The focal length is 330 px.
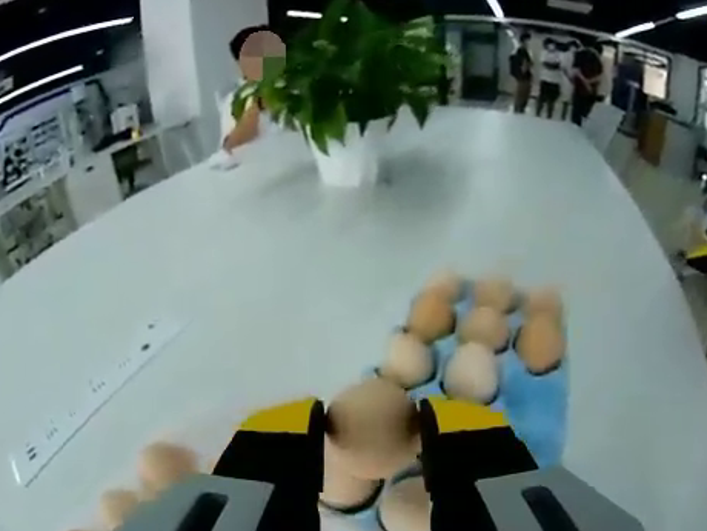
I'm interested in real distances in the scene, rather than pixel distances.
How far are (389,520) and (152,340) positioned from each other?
0.303m

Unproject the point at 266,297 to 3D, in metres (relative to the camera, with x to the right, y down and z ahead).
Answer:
(-0.099, 0.037, 0.362)

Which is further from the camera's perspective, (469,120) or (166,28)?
(166,28)

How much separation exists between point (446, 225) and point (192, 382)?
15.20 inches

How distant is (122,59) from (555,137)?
18.409ft

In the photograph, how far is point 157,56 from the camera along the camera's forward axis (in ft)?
7.960

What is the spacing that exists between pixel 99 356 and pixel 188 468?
0.231 m

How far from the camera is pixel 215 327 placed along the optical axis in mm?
325

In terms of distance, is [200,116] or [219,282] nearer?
[219,282]

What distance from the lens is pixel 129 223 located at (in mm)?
589

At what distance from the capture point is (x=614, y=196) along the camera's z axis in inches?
20.56

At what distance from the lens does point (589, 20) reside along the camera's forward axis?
3.418 m

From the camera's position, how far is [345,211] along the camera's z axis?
526 millimetres

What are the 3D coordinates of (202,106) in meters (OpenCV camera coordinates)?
(-1.420, -1.438, 2.530)

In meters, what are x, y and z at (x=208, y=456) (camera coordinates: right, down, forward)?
(-0.113, 0.149, 0.204)

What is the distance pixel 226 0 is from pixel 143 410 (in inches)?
137.59

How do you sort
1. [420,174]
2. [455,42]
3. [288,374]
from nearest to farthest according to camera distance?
[288,374] → [420,174] → [455,42]

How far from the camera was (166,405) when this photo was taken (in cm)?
24.1

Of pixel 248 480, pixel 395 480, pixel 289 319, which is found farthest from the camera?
pixel 289 319

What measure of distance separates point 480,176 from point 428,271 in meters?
0.361

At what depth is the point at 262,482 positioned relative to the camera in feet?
0.212

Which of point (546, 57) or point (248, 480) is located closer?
point (248, 480)

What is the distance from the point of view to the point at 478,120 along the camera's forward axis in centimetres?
115.7
